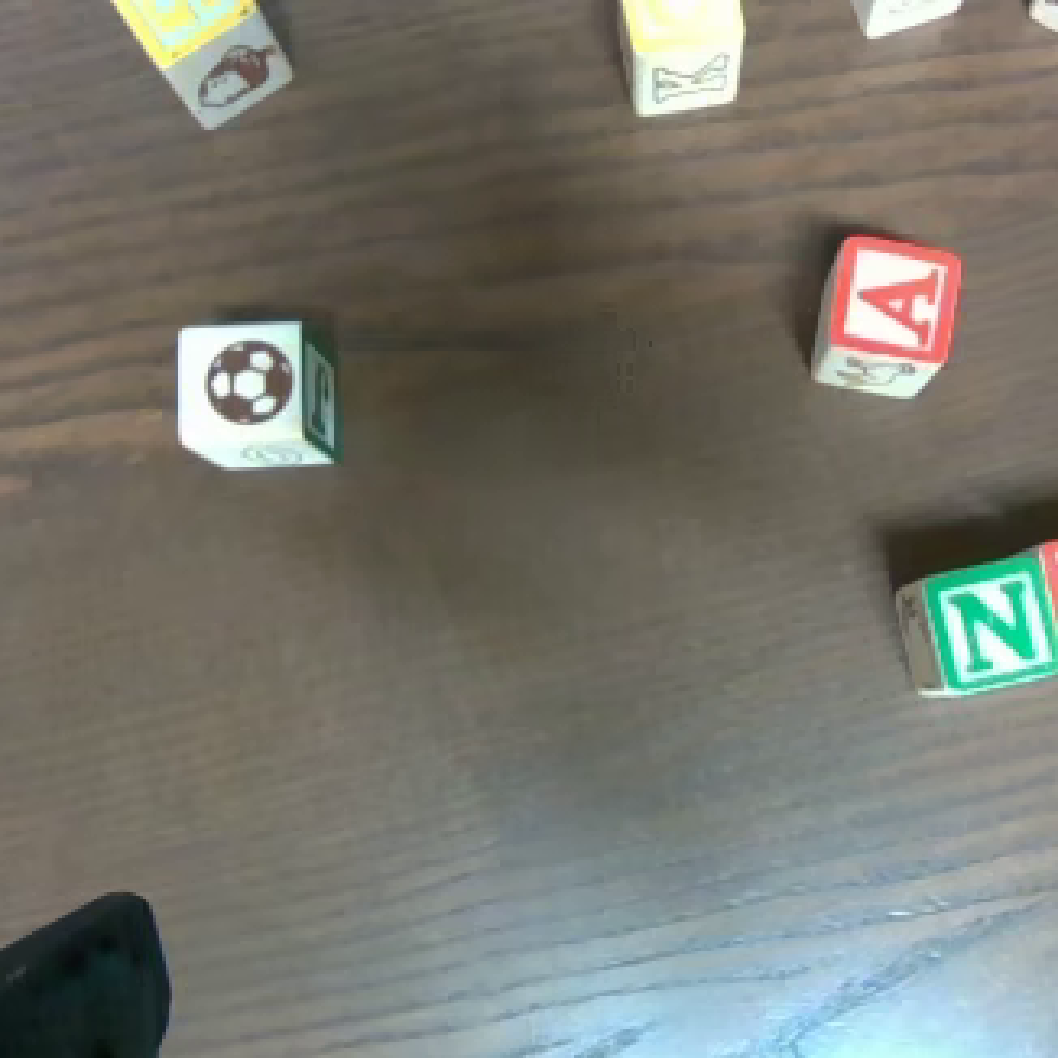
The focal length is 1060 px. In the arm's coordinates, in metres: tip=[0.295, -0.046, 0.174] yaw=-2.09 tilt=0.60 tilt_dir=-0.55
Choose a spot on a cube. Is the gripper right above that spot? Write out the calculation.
Cube: at (666, 76)
Spot straight below the gripper: (642, 815)
Gap right in the image ≈ 0.004 m
Gap up in the image ≈ 0.192 m
Image right, in the arm's axes = (cos(yaw), sin(yaw)) = (cos(-2.09), sin(-2.09)) = (-0.496, -0.868)
Image up, in the arm's axes = (-sin(yaw), cos(yaw)) = (0.868, -0.496)
Move = gap right × image right + gap up × image up = 0.004 × (-0.496, -0.868) + 0.192 × (0.868, -0.496) = (0.165, -0.099) m
Target = tip + move = (0.295, -0.046) + (0.165, -0.099) = (0.460, -0.145) m
Length of the move = √(0.165² + (-0.099)²) = 0.192 m
Lined up (within 0.02 m)? 0.192 ≥ 0.02, so no
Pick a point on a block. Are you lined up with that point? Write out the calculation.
Block: at (254, 371)
Spot straight below the gripper: (642, 815)
Gap right in the image ≈ -0.095 m
Gap up in the image ≈ 0.106 m
Image right, in the arm's axes = (cos(yaw), sin(yaw)) = (cos(-2.09), sin(-2.09)) = (-0.496, -0.868)
Image up, in the arm's axes = (-sin(yaw), cos(yaw)) = (0.868, -0.496)
Move = gap right × image right + gap up × image up = -0.095 × (-0.496, -0.868) + 0.106 × (0.868, -0.496) = (0.139, 0.030) m
Target = tip + move = (0.295, -0.046) + (0.139, 0.030) = (0.434, -0.016) m
Length of the move = √(0.139² + 0.030²) = 0.142 m
Lined up (within 0.02 m)? 0.142 ≥ 0.02, so no
